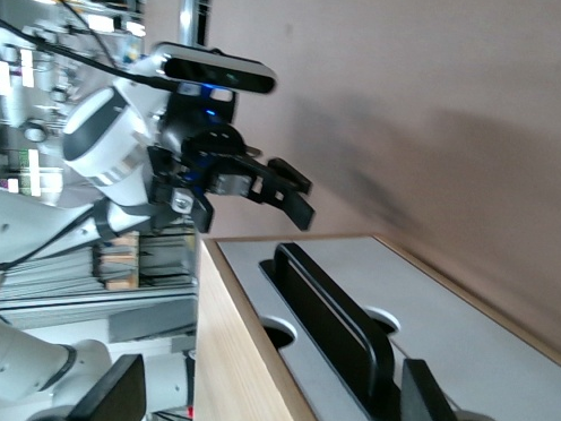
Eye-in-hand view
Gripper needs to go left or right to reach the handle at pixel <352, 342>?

Right.

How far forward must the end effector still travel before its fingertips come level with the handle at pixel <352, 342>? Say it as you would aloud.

Nine centimetres.

